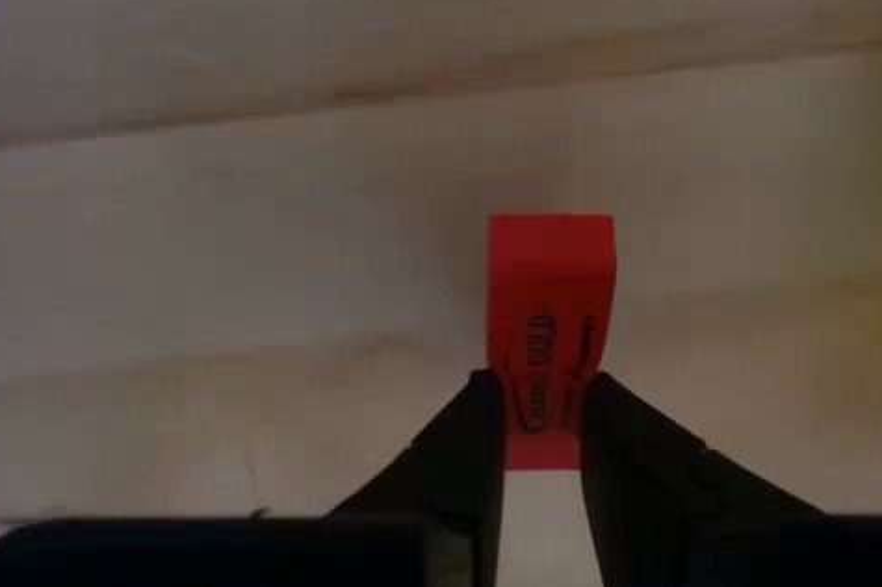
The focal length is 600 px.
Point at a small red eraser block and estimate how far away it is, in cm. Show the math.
Location: (552, 329)
Endpoints: (487, 342), (604, 342)
Size in pixels = 604 - 487 = 117 px
Physical size ≈ 1.8 cm
Distance = focal length · physical size / size in pixels = 600 · 1.8 / 117 = 9.2 cm
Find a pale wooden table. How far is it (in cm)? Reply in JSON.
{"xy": [168, 236], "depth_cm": 10.4}
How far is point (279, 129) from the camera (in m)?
0.095
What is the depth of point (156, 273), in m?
0.108
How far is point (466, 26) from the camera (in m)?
0.089
